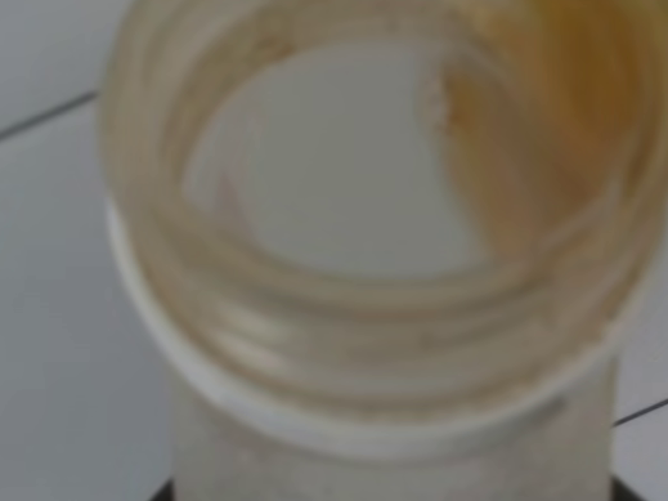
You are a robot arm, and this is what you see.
Comparing the spot at (19, 236) with the spot at (25, 65), the object at greater depth is the spot at (19, 236).
In camera coordinates, the spot at (7, 488) has a depth of 29.1 centimeters.
Taking depth into account, the spot at (19, 236) and the spot at (30, 180) are 2.0 centimeters apart.
Measured point to point, the spot at (7, 488) and the spot at (25, 65) are 16.2 centimeters apart.
The real-world distance between the spot at (43, 195) and the spot at (662, 432) is approximately 29.3 centimeters.
The spot at (70, 384) sits deeper in the scene than the spot at (30, 180), by 4.3 centimeters.
